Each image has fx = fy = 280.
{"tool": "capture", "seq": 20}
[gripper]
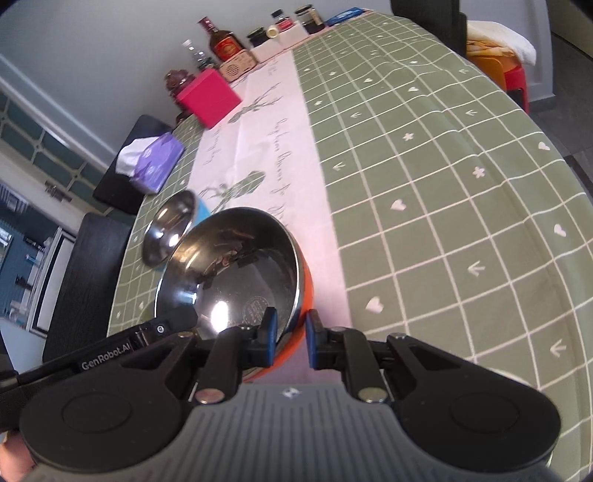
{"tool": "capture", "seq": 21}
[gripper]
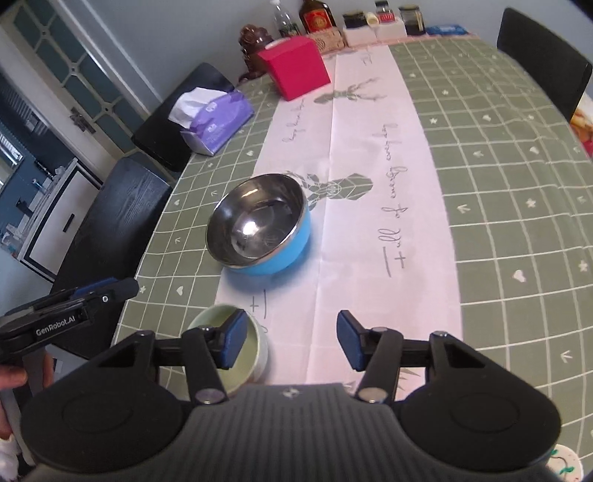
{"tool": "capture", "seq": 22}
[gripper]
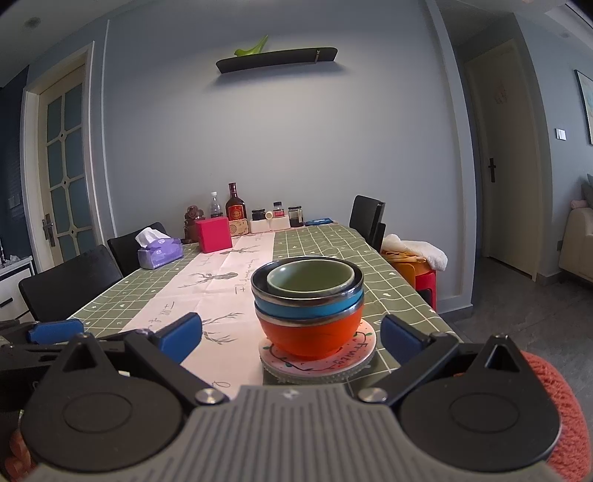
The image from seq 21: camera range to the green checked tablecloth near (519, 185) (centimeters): 26.6
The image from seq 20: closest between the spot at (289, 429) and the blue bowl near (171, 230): spot at (289, 429)
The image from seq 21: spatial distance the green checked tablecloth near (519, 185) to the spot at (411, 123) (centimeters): 20.7
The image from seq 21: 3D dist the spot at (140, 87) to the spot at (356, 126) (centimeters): 108.7
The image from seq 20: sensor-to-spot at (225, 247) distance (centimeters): 20.9
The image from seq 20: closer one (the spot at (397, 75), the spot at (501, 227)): spot at (501, 227)
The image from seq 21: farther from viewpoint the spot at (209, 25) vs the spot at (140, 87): spot at (140, 87)
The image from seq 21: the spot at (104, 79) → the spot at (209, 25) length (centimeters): 79.0
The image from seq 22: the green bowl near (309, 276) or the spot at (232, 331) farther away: spot at (232, 331)
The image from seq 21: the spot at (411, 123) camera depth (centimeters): 39.7
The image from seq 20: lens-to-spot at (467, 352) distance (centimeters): 17.8
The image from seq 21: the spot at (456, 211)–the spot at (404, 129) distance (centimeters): 18.2
